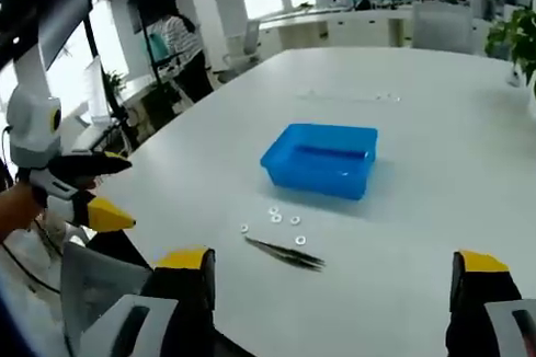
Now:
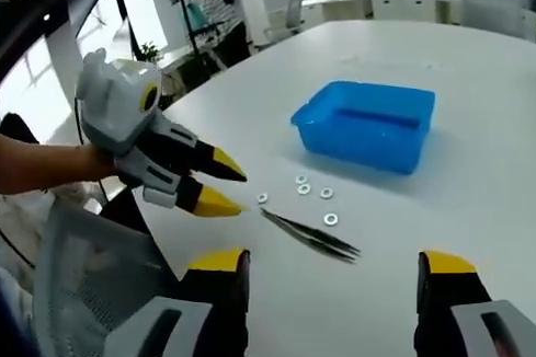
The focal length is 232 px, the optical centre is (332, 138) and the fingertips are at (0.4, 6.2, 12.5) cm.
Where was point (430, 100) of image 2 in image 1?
[374, 135]
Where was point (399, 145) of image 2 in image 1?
[350, 176]
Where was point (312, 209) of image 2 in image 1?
[285, 234]
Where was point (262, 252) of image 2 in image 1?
[250, 270]
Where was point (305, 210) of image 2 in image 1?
[279, 235]
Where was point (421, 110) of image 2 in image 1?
[367, 144]
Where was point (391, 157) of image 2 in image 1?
[344, 186]
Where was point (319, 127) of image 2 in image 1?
[284, 166]
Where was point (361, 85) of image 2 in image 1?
[316, 126]
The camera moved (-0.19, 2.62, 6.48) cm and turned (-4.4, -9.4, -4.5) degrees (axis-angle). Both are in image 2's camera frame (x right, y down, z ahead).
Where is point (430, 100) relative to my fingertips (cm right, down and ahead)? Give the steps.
Same point in image 1: (374, 135)
Lens distortion: too large to triangulate
Estimated depth ~ 29.3 cm
Right of the camera ~ 13.3 cm
Down from the camera ~ -5.3 cm
From the fingertips = (right, down, depth) - fingertips = (13.3, -5.3, 29.3) - (0.4, 6.2, 12.5) = (12.9, -11.5, 16.8) cm
Between the fingers? no
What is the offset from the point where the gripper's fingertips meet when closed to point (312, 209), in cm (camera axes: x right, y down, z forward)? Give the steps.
Same point in image 1: (285, 234)
Lens distortion: small
With the camera's turn undone = (285, 234) rotated by (4.4, 9.4, 4.5) degrees = (318, 210)
Disparity in x = 318 - 312 = 6 px, too small to triangulate
Estimated depth ~ 24.2 cm
Right of the camera ~ -2.1 cm
Down from the camera ~ 7.7 cm
From the fingertips = (right, down, depth) - fingertips = (-2.1, 7.7, 24.2) - (0.4, 6.2, 12.5) = (-2.5, 1.5, 11.7) cm
Between the fingers? no
